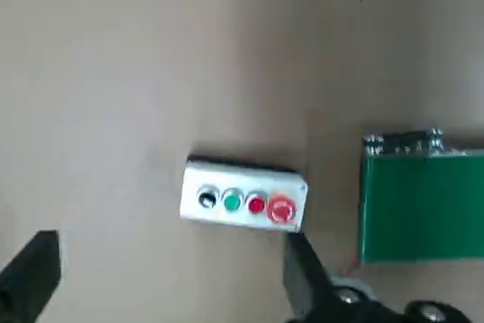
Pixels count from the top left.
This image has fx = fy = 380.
Which one is the better candidate to be covered up by placing the other over it, the control box at <223, 193> or the round red button at <282, 206>?
The round red button
Suppose a drawer is sized exactly for the round red button at <282, 206>. Could the control box at <223, 193> go in it?
No
